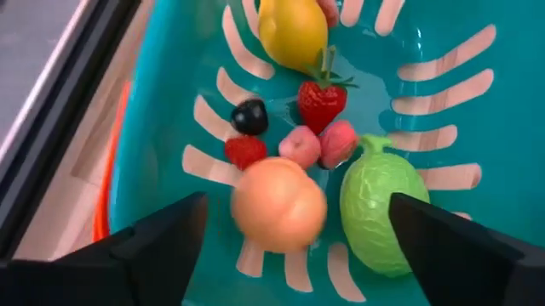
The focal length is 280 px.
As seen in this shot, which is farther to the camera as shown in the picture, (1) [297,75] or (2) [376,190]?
(1) [297,75]

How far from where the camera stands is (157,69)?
0.099 metres

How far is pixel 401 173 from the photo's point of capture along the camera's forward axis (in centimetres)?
14.1

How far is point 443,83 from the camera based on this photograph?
18.2cm

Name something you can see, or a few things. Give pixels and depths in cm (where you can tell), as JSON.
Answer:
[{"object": "bumpy green fruit", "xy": [381, 200], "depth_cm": 13.4}, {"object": "yellow lemon", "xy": [294, 30], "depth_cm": 17.0}, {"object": "strawberry", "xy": [322, 100], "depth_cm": 16.7}, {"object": "dark berry", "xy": [249, 116], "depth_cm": 17.2}, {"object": "orange fruit", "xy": [278, 204]}]

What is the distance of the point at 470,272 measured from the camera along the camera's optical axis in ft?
0.224

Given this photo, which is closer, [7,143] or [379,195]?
[379,195]

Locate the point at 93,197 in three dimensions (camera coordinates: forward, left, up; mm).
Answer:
(185, 123, -28)

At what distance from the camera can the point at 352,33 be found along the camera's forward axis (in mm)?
205

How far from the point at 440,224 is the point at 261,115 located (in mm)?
121

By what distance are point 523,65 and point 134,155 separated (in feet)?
0.596

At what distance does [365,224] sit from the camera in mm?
134

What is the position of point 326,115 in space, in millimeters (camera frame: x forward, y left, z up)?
(171, -32, 25)

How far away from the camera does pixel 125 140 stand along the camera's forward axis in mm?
96

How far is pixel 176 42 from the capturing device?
0.350 feet

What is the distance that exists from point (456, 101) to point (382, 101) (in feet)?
0.150

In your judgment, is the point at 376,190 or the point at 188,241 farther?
the point at 376,190

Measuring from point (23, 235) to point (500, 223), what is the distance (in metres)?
0.274
